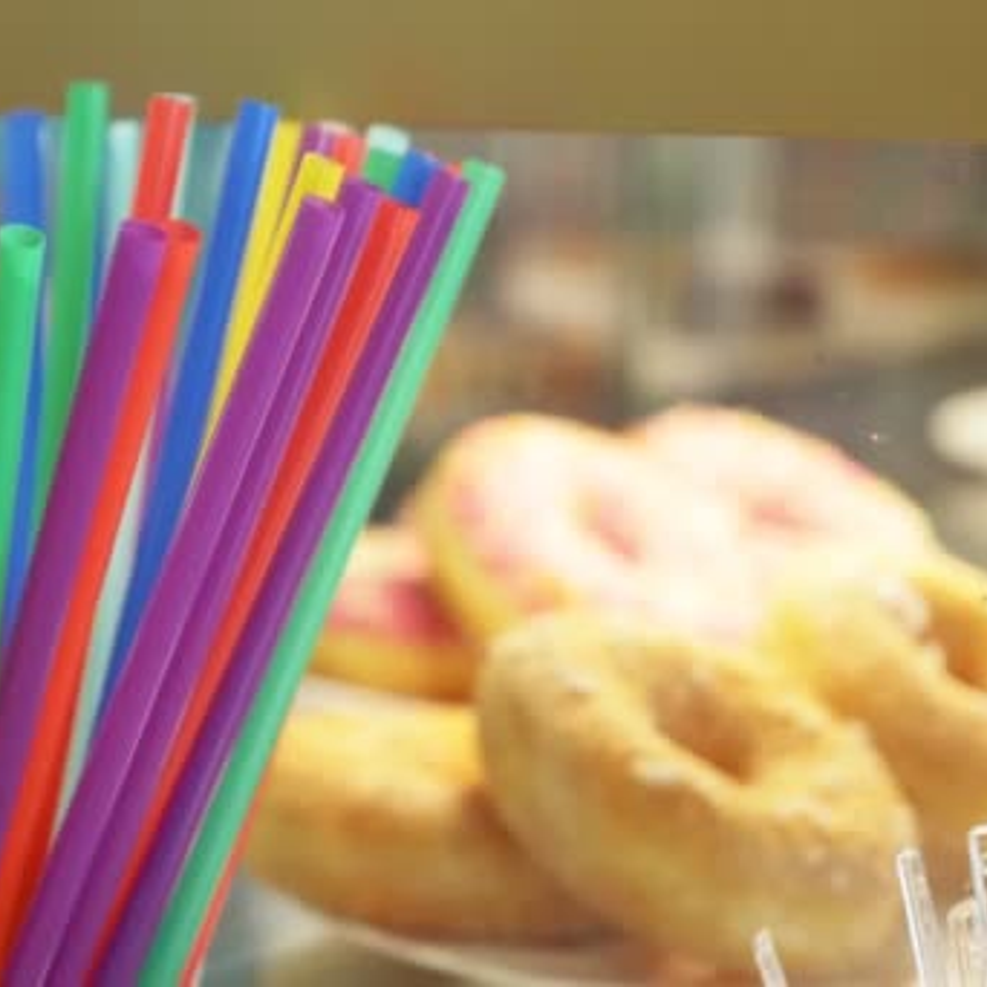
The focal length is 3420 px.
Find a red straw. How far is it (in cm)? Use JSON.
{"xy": [85, 621], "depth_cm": 52.6}
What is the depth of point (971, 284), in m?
0.598
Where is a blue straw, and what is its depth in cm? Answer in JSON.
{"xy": [194, 367], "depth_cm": 56.0}
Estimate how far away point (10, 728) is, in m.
0.530
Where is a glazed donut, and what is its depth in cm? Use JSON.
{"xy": [694, 792], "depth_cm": 61.0}
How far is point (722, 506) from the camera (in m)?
0.653
